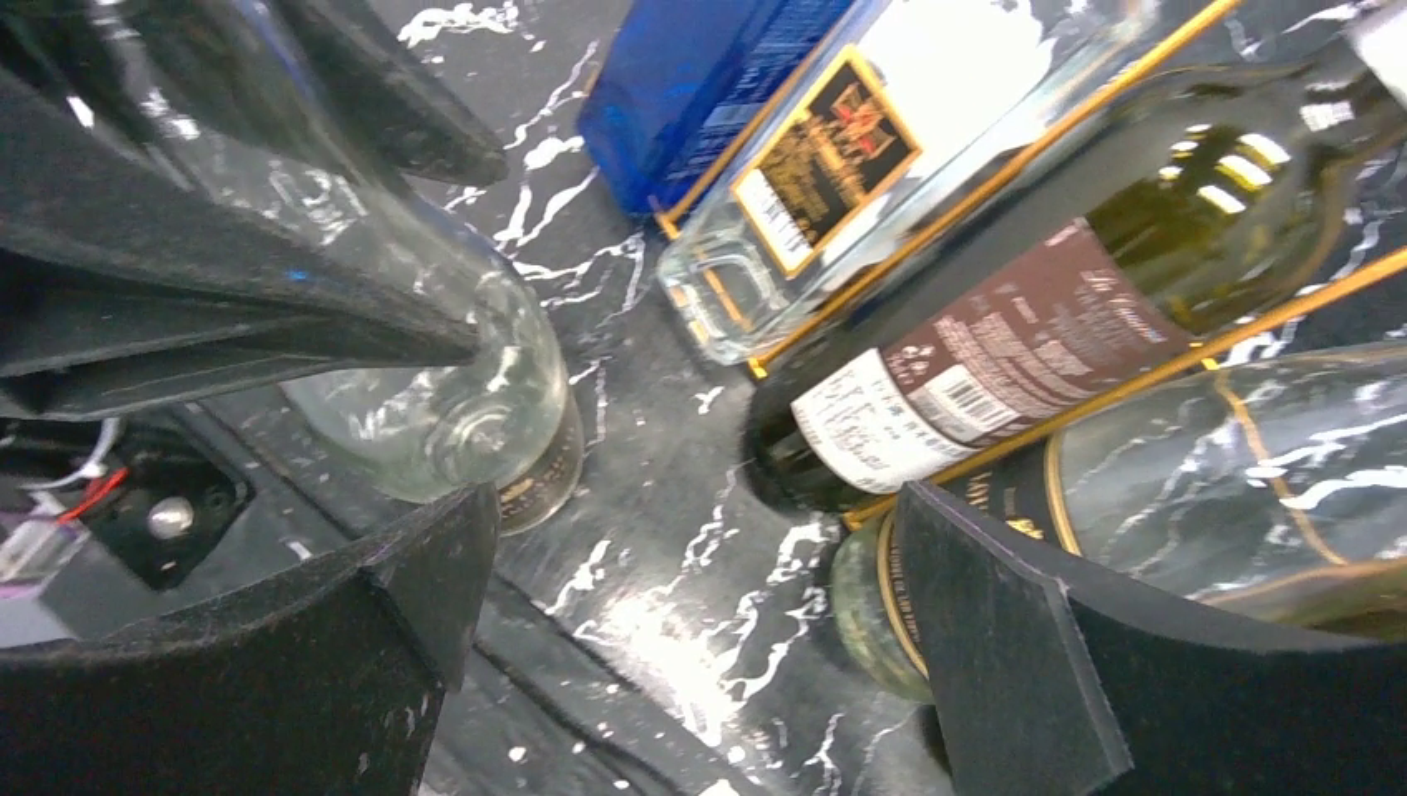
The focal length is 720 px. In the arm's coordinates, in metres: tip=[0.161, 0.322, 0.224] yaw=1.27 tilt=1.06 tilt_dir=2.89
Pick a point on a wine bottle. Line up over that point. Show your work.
Wine bottle: pixel (1165, 231)
Where the gripper would land: (718, 518)
Offset right in the picture ≈ 0.129 m
Offset up in the picture ≈ 0.069 m
Picture right, in the arm's axes = (cos(yaw), sin(yaw)) = (cos(1.27), sin(1.27)) = (0.296, 0.955)
Picture up, in the arm's axes = (-sin(yaw), cos(yaw)) = (-0.955, 0.296)
Move = offset right × picture right + offset up × picture up = 0.129 × (0.296, 0.955) + 0.069 × (-0.955, 0.296) = (-0.028, 0.144) m
Target = tip + move = (0.161, 0.322) + (-0.028, 0.144) = (0.133, 0.466) m
Length of the move = √((-0.028)² + 0.144²) = 0.147 m
Lined up before moving (within 0.02 m)? 0.147 ≥ 0.02, so no
